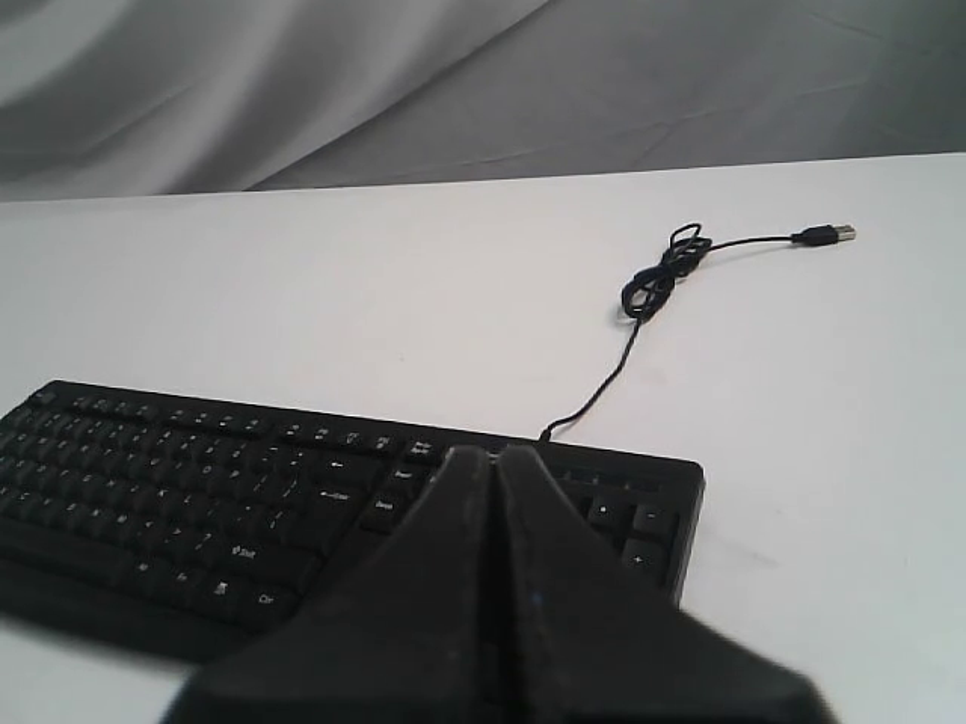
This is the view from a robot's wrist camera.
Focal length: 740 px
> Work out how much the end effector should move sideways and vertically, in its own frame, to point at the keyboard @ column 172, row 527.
left by 14.9 cm / down by 14.3 cm
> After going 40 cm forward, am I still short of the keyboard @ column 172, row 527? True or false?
false
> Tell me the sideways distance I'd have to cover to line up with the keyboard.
left by 14.9 cm
